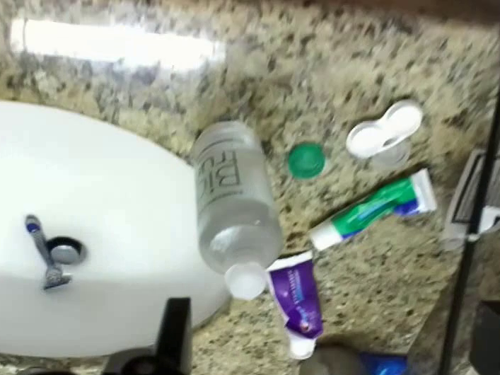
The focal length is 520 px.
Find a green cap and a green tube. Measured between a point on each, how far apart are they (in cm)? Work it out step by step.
Green cap: pixel (306, 160), depth ≈ 44.0 cm
Green tube: pixel (365, 213), depth ≈ 46.8 cm
Offset in the image plane ≈ 7.1 cm
Depth offset = 46.8 − 44.0 = 2.8 cm
Straight-line distance = √(offset in the image plane² + depth offset²) = √(7.1² + 2.8²) = 7.6 cm
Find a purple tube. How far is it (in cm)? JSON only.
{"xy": [298, 293], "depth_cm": 52.4}
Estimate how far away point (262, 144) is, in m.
0.43
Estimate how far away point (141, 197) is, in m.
0.46
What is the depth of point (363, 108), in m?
0.42
